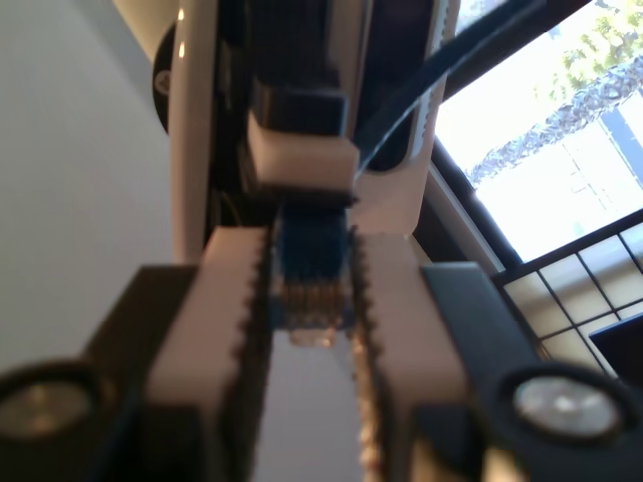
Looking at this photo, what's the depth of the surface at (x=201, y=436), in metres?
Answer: 0.072 m
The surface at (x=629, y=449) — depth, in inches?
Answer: 2.4 in
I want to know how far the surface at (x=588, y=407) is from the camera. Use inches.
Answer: 2.7 in
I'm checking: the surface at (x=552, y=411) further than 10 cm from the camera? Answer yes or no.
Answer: No
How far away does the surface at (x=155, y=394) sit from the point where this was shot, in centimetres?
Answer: 7.3 cm
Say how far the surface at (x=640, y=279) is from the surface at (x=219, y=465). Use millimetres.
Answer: 1956 mm
